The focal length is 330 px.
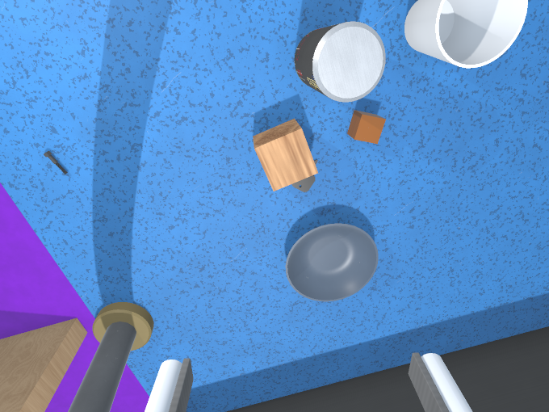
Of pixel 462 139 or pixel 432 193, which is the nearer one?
pixel 462 139

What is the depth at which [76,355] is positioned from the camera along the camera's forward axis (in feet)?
4.523

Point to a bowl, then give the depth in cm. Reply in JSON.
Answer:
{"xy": [332, 262], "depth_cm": 52.6}

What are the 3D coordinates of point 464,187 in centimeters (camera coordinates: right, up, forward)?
(28.3, 2.7, 49.4)

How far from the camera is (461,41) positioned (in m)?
0.376

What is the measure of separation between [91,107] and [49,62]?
0.200ft

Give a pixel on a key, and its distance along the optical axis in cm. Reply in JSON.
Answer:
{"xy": [305, 182], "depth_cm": 46.5}

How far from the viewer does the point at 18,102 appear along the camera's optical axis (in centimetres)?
39.1

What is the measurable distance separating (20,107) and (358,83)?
389mm

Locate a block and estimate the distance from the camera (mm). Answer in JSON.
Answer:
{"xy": [284, 154], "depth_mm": 387}

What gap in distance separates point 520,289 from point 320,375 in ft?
1.303

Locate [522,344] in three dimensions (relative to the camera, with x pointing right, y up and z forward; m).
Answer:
(0.481, -0.269, 0.644)

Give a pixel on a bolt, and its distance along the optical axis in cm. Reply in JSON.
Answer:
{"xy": [54, 161], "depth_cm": 41.8}

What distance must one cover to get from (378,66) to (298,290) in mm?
337

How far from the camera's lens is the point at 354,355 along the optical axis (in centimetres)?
62.8

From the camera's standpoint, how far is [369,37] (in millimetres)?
283

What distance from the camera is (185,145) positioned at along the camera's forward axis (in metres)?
0.431

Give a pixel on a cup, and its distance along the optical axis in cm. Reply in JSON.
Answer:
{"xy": [467, 23], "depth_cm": 37.4}

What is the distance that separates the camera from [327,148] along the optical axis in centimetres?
44.9

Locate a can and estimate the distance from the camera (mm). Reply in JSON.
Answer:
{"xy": [341, 60], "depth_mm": 289}

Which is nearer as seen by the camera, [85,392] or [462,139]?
[85,392]

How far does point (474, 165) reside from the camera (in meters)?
0.480
